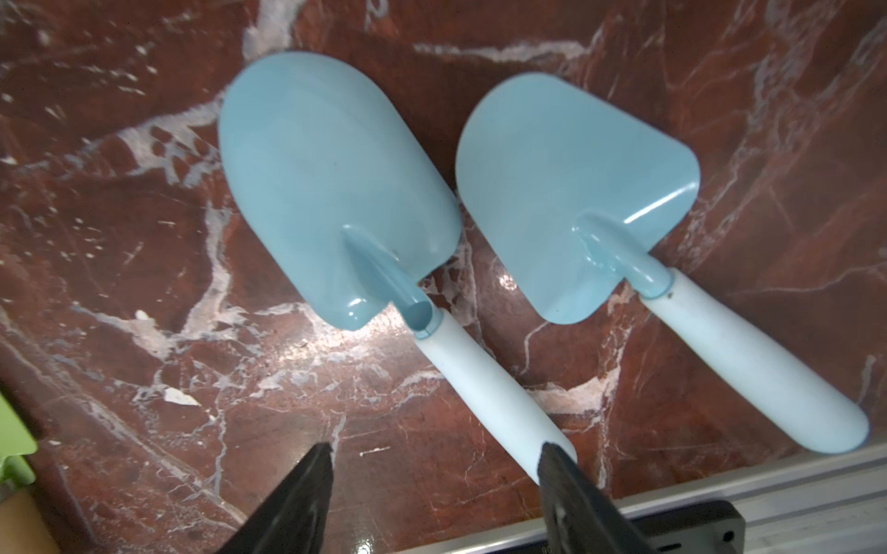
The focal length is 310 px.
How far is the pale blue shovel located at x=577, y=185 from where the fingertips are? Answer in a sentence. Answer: The pale blue shovel located at x=577, y=185 is located 9.8 cm from the end effector's fingertips.
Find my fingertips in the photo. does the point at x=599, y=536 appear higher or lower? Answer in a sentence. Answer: The point at x=599, y=536 is lower in the photo.
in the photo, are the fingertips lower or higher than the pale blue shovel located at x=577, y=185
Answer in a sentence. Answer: In the photo, the fingertips appear lower than the pale blue shovel located at x=577, y=185.
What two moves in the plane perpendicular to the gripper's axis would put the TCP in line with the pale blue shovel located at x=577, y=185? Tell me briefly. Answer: Go 5.1 cm right and 6.5 cm up.
